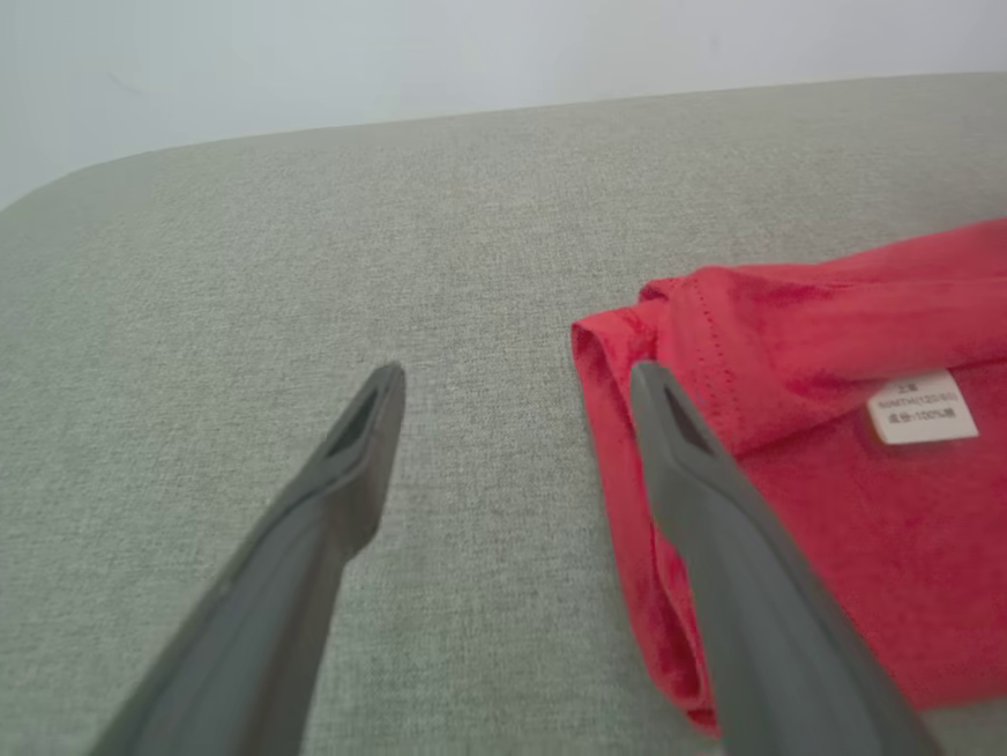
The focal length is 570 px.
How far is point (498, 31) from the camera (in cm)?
54.7
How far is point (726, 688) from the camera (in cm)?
6.9
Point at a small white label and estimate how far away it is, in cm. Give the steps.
Position in the image: (919, 410)
Edges: (871, 418), (965, 402)
Size in pixels = sqrt((965 - 871)^2 + (418 - 402)^2) = 95 px
Real size: about 2.8 cm
Depth = focal length * real size / size in pixels = 570 * 2.8 / 95 = 16.8 cm
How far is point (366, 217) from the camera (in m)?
0.28
